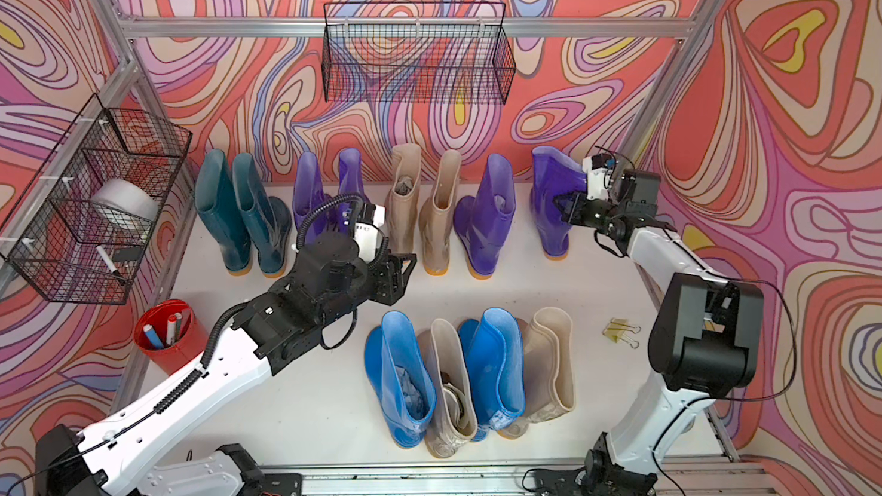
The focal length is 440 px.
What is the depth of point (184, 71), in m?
0.995
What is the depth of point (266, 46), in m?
0.963
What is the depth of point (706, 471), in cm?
78.8
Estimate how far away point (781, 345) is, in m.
0.737
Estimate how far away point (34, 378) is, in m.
0.704
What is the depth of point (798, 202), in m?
0.701
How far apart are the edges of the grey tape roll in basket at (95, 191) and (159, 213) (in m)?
0.117
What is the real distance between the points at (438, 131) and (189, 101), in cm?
62.1
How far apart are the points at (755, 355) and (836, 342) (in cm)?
27.5
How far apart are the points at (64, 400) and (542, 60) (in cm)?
117.1
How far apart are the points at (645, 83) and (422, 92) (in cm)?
52.7
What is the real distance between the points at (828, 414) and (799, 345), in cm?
10.1
